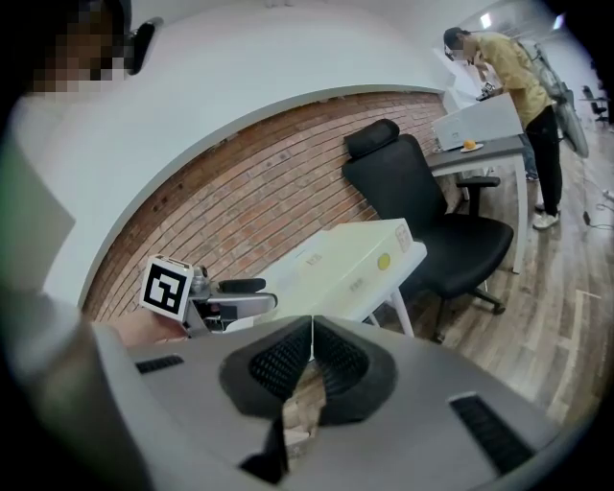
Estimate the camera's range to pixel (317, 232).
roughly 80.8 centimetres
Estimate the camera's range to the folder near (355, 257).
roughly 23.7 centimetres
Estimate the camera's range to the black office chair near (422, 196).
roughly 70.4 centimetres
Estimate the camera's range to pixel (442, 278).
roughly 43.8 centimetres
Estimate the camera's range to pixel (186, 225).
roughly 60.9 centimetres
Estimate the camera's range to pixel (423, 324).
roughly 70.6 centimetres
